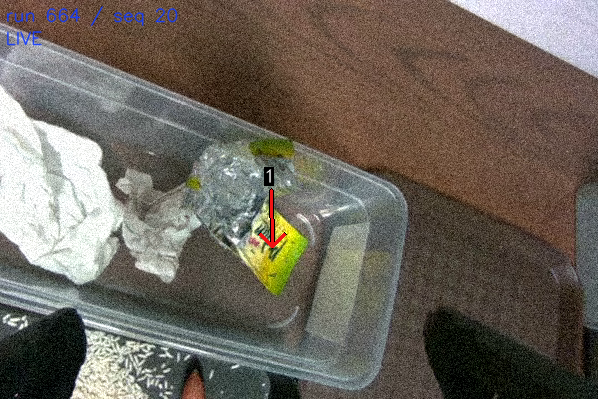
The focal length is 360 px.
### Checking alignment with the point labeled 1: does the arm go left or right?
right

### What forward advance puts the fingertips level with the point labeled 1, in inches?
7.1

